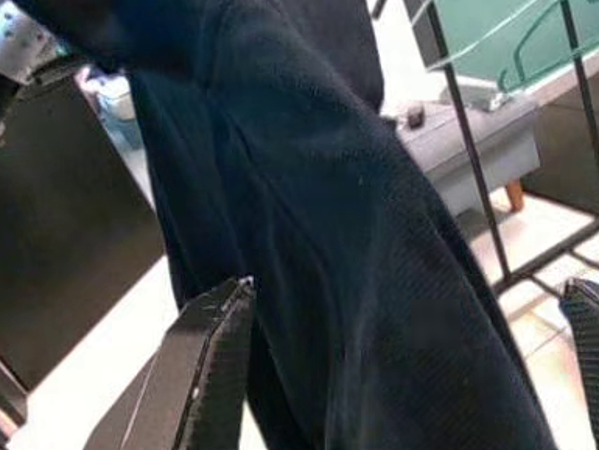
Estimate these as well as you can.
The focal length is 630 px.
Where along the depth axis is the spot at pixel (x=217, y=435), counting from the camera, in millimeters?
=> 84 millimeters.
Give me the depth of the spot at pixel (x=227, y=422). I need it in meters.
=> 0.088 meters.
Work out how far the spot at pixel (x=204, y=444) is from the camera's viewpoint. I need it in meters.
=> 0.079 meters.
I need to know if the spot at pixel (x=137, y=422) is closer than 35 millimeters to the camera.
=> No.
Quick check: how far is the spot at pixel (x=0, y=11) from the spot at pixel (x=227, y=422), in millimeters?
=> 417 millimeters.
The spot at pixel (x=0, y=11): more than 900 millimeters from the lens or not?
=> No.
